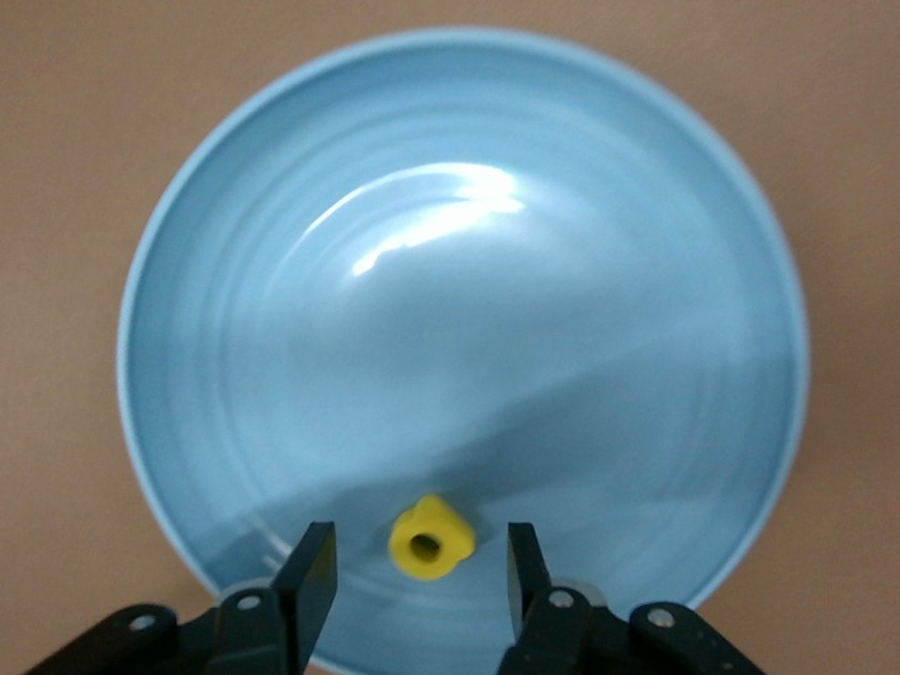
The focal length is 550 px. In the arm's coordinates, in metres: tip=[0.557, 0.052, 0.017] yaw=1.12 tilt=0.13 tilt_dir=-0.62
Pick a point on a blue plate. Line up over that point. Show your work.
Blue plate: at (460, 266)
Spot straight below the gripper: (423, 525)
Offset right in the picture ≈ 0.013 m
Offset up in the picture ≈ 0.082 m
Picture right, in the arm's axes = (cos(yaw), sin(yaw)) = (cos(1.12), sin(1.12)) = (0.436, 0.900)
Picture up, in the arm's axes = (-sin(yaw), cos(yaw)) = (-0.900, 0.436)
Move = offset right · picture right + offset up · picture up = 0.013 · (0.436, 0.900) + 0.082 · (-0.900, 0.436) = (-0.068, 0.047) m
New position = tip + move = (0.557, 0.052) + (-0.068, 0.047) = (0.489, 0.099) m
Length of the move = √((-0.068)² + 0.047²) = 0.083 m
Lined up already (within 0.02 m)? 0.083 ≥ 0.02, so no
